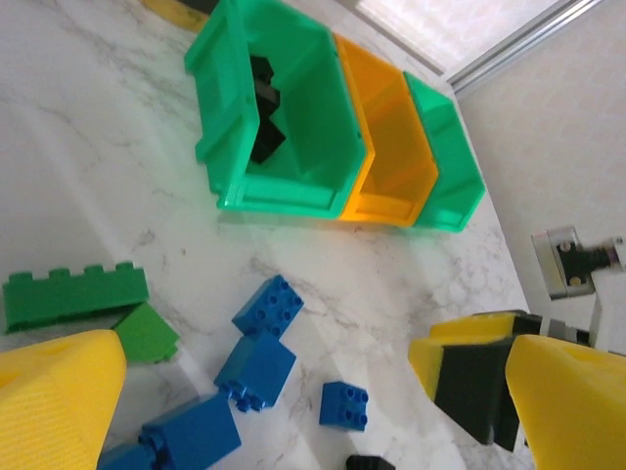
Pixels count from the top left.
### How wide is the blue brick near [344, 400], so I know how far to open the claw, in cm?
Approximately 3.5 cm

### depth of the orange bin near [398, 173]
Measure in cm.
Approximately 43.7 cm

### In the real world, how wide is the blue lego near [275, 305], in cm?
Approximately 4.6 cm

